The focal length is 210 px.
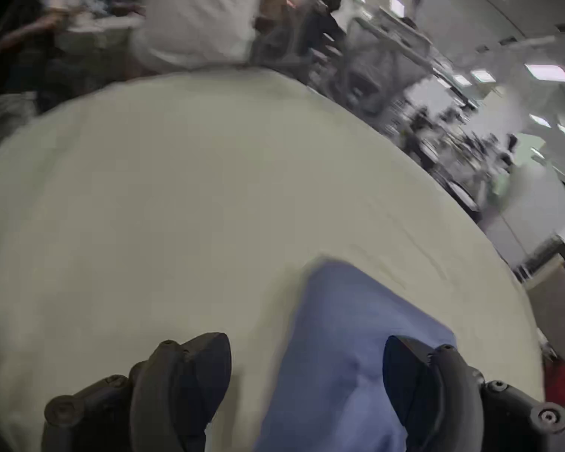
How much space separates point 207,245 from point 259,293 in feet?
0.199

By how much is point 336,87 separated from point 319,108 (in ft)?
2.052

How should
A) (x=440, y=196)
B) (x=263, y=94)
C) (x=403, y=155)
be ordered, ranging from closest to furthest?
1. (x=263, y=94)
2. (x=440, y=196)
3. (x=403, y=155)

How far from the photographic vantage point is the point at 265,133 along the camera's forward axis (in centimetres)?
36.2

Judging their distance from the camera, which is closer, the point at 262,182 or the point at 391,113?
the point at 262,182

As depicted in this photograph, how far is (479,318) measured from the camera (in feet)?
0.911

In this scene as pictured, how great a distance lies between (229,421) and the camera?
0.095m

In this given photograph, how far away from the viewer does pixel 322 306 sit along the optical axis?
0.565 ft

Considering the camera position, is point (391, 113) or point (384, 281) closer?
point (384, 281)

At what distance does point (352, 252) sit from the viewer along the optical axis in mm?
246

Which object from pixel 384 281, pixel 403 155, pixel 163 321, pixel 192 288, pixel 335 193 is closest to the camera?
pixel 163 321

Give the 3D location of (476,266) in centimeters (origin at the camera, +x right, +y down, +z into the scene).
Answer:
(54.9, 10.5, 42.6)

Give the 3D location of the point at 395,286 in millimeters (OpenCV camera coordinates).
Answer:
(143, 76, 237)

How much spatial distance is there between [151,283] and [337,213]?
0.236m

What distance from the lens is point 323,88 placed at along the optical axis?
112.8cm

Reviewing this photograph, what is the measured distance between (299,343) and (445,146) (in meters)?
4.242

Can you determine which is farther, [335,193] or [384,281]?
[335,193]

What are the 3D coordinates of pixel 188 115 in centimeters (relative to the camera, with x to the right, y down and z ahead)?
(-16.3, -18.9, 31.4)

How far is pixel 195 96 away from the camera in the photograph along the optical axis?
0.375 metres

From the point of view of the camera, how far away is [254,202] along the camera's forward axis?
0.236 m

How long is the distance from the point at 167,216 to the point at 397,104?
1.338 meters

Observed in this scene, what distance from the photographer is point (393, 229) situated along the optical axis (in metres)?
0.325

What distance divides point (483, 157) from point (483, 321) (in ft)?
9.645
